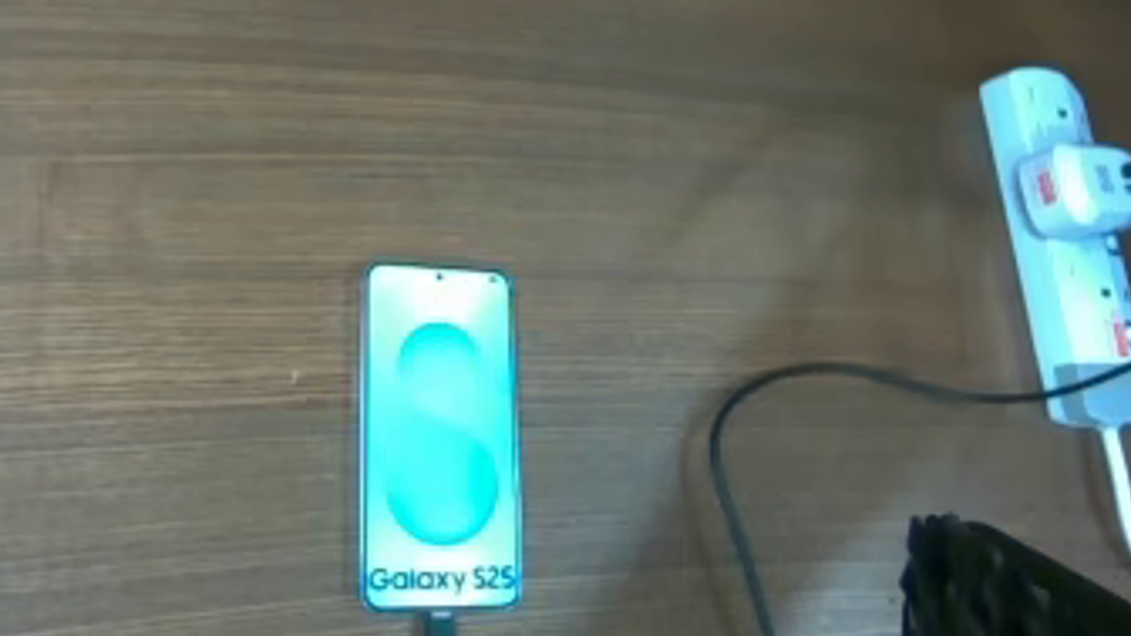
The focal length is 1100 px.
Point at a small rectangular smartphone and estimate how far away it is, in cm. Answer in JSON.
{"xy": [439, 338], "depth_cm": 48.6}
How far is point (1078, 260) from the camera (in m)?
0.606
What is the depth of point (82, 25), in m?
0.482
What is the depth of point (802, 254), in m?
0.576
